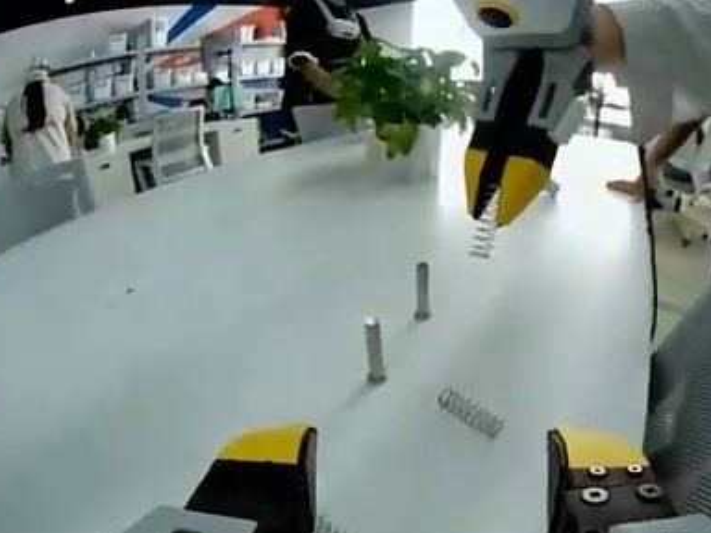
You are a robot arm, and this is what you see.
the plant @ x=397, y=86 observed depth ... 0.750 m
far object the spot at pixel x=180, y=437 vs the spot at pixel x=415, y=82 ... the spot at pixel x=415, y=82
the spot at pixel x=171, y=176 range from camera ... 2.751 m
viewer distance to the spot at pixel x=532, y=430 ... 0.240 m
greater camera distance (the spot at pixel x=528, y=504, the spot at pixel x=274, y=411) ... the spot at pixel x=274, y=411
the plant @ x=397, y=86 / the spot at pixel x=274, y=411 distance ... 0.684 m
